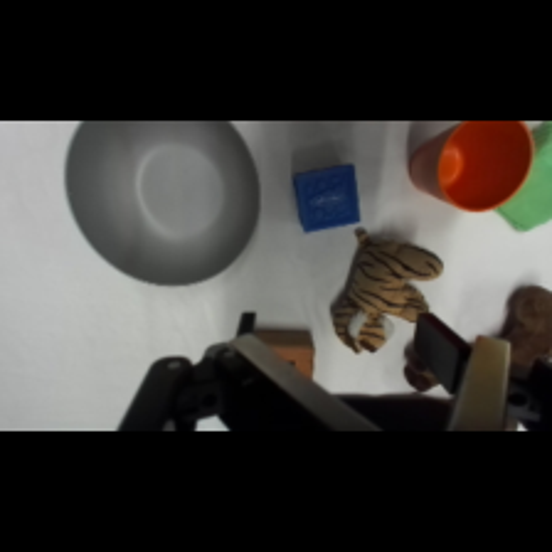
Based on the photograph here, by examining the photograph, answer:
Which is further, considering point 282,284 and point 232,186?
point 282,284

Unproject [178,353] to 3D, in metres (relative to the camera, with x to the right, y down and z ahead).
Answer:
(-0.132, 0.099, 0.399)

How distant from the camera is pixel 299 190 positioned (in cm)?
28.6

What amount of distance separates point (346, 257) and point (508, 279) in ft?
0.682

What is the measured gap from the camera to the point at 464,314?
38.6cm

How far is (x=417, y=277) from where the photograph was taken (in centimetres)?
29.5

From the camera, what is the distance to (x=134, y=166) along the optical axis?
32.0 centimetres

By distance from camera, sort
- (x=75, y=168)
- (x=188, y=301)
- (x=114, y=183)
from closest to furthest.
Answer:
(x=75, y=168), (x=114, y=183), (x=188, y=301)

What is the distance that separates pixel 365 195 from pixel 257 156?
129mm

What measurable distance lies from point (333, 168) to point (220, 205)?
0.132 m

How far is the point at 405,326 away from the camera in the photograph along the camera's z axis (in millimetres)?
390

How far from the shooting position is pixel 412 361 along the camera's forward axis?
39.9 cm

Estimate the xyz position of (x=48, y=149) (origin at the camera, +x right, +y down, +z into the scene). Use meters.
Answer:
(-0.245, -0.140, 0.318)

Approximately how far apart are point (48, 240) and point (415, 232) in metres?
0.431

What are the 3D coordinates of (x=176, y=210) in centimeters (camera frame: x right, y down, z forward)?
(-11.4, -7.9, 33.8)

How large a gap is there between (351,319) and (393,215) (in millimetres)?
130

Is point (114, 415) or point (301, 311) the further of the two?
point (114, 415)

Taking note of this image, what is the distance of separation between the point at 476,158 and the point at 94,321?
48.1cm

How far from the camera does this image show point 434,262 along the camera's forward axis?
28.4 cm

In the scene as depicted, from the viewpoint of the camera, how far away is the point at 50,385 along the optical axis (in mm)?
410

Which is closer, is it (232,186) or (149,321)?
(232,186)

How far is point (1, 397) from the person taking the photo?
41.5cm

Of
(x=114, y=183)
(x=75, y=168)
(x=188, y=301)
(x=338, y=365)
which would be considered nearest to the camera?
(x=75, y=168)
